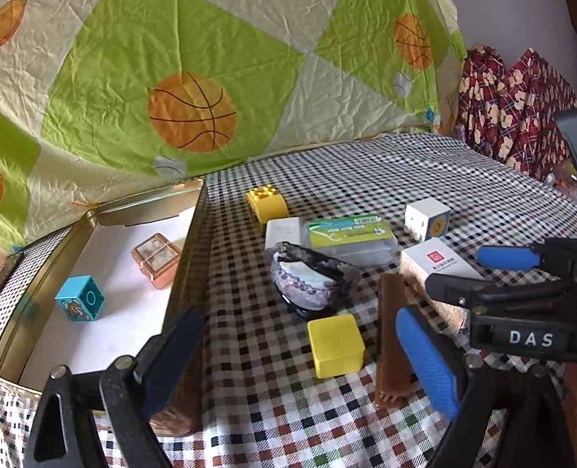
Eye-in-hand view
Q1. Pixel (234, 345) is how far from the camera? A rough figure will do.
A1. I'd say 0.17 m.

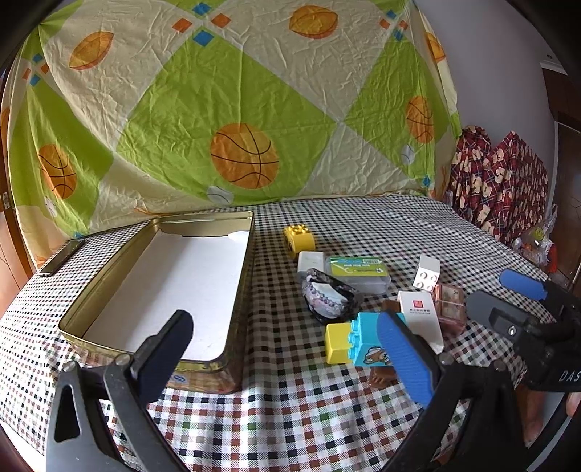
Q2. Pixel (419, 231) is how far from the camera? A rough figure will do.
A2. I'd say 0.41 m.

